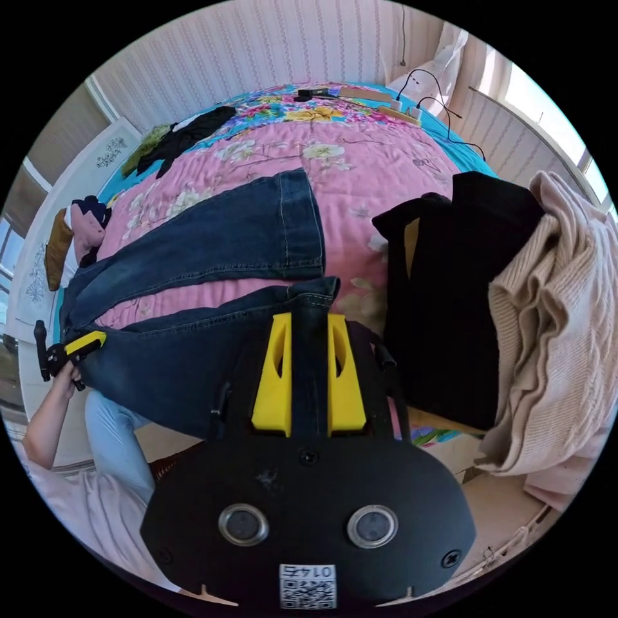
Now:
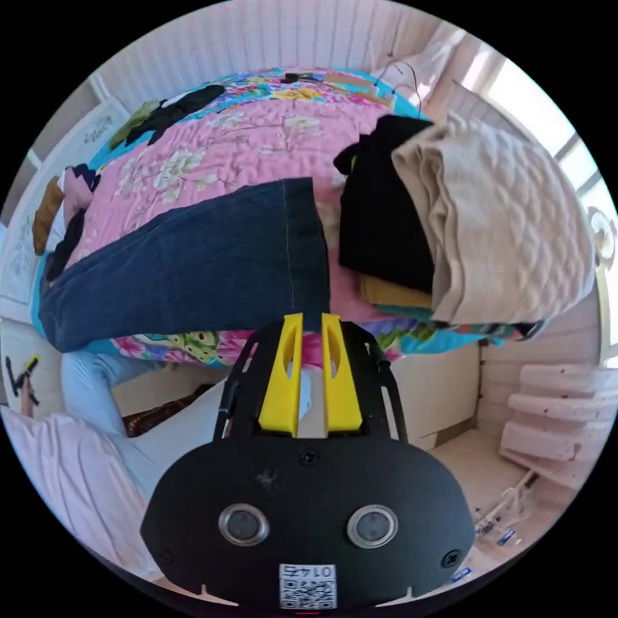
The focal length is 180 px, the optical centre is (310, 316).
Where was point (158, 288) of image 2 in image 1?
[171, 374]
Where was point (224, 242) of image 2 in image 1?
[239, 337]
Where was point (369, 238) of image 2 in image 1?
[424, 369]
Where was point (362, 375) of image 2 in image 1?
on the gripper
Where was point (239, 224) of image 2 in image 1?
[254, 314]
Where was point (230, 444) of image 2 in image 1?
on the gripper
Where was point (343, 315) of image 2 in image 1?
hidden
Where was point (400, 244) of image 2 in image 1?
[462, 395]
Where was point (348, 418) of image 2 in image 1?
on the gripper
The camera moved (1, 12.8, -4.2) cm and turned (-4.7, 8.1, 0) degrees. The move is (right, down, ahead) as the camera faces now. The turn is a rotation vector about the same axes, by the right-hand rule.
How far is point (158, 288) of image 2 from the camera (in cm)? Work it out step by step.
In image 1: (171, 374)
Lens distortion: too large to triangulate
Depth: about 25.3 cm
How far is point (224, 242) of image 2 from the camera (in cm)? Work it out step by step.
In image 1: (239, 337)
Lens distortion: too large to triangulate
Depth: about 25.9 cm
